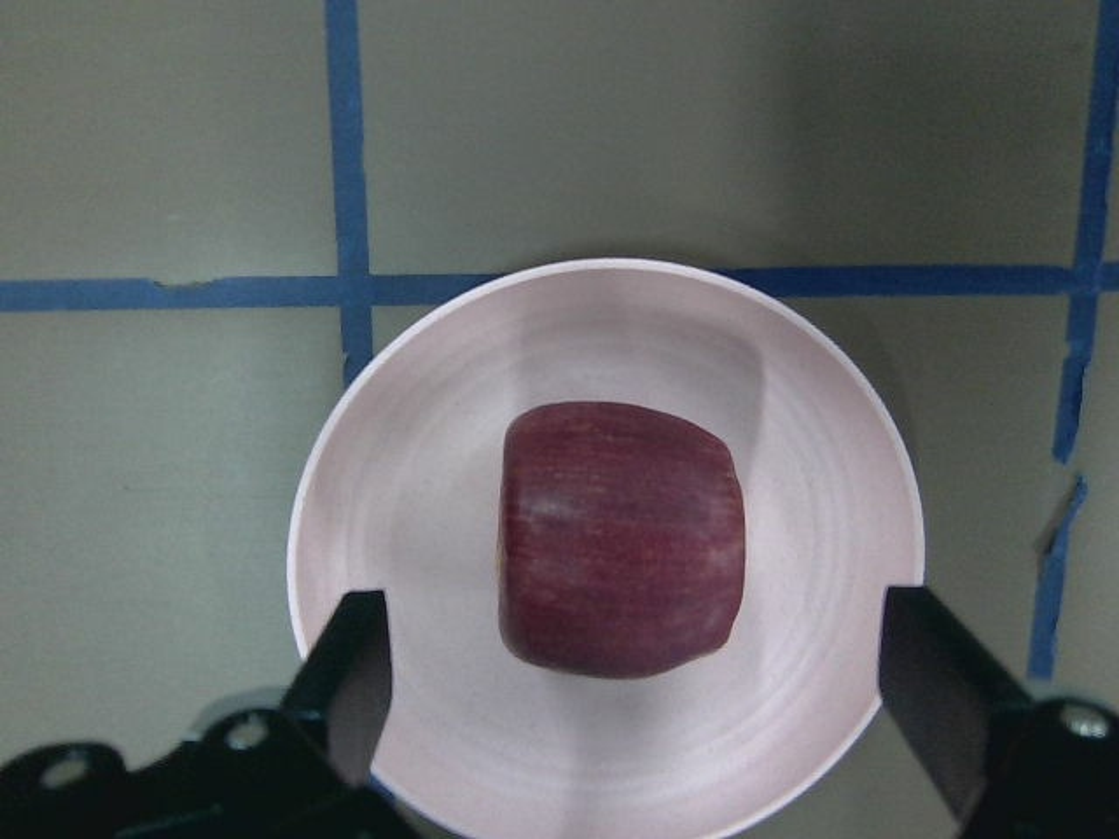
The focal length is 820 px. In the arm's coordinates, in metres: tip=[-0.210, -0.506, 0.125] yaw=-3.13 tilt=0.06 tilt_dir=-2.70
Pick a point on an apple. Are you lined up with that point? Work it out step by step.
Apple: pixel (621, 532)
Going straight down, the gripper lands at: (616, 551)
Error right in the image ~ 0.001 m
Error up in the image ~ 0.004 m
Image right, in the arm's axes = (cos(yaw), sin(yaw)) = (cos(-3.13), sin(-3.13)) = (-1.000, -0.012)
Image up, in the arm's axes = (-sin(yaw), cos(yaw)) = (0.012, -1.000)
Move = error right * image right + error up * image up = 0.001 * (-1.000, -0.012) + 0.004 * (0.012, -1.000) = (-0.001, -0.004) m
Goal = tip + move = (-0.210, -0.506) + (-0.001, -0.004) = (-0.211, -0.510) m
Distance to move = sqrt((-0.001)**2 + (-0.004)**2) = 0.004 m
Lined up (within 0.02 m)? 0.004 < 0.02, so yes
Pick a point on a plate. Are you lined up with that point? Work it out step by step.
Plate: pixel (422, 453)
Going straight down, the gripper lands at: (616, 551)
Error right in the image ~ -0.056 m
Error up in the image ~ 0.010 m
Image right, in the arm's axes = (cos(yaw), sin(yaw)) = (cos(-3.13), sin(-3.13)) = (-1.000, -0.012)
Image up, in the arm's axes = (-sin(yaw), cos(yaw)) = (0.012, -1.000)
Move = error right * image right + error up * image up = -0.056 * (-1.000, -0.012) + 0.010 * (0.012, -1.000) = (0.056, -0.009) m
Goal = tip + move = (-0.210, -0.506) + (0.056, -0.009) = (-0.154, -0.515) m
Distance to move = sqrt(0.056**2 + (-0.009)**2) = 0.057 m
Lined up (within 0.02 m)? 0.057 >= 0.02, so no
